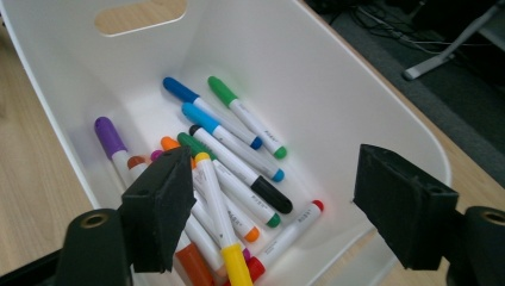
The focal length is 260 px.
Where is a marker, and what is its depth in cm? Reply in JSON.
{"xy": [274, 145], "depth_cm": 28.8}
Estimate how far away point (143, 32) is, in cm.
24.0
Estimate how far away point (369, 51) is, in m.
1.59
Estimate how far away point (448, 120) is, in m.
1.43
